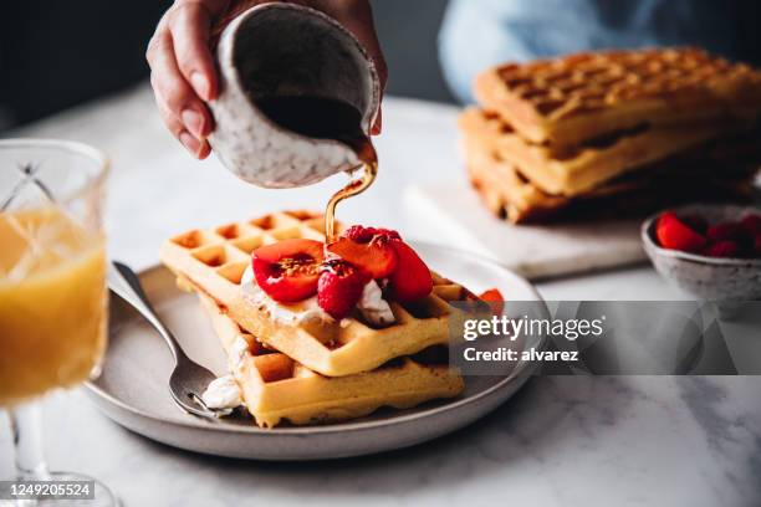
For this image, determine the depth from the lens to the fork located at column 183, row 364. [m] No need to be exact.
0.77 m.
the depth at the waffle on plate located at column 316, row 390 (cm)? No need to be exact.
72 cm.
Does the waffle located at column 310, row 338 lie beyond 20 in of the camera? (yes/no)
Yes.
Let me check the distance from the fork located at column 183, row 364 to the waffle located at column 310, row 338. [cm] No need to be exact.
8 cm.
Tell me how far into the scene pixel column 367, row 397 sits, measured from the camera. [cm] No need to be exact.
73 cm.
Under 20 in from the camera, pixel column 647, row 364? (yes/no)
No.
